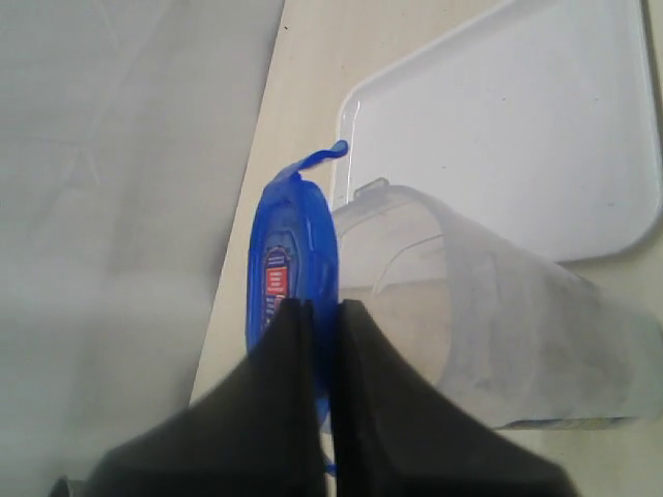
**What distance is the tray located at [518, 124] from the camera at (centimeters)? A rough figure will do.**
The tray located at [518, 124] sits about 33 centimeters away.

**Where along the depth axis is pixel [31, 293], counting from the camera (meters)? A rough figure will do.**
About 0.49 meters from the camera.

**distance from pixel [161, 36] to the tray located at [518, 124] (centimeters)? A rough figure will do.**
About 42 centimeters, straight-line.

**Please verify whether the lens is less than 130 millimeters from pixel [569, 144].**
no

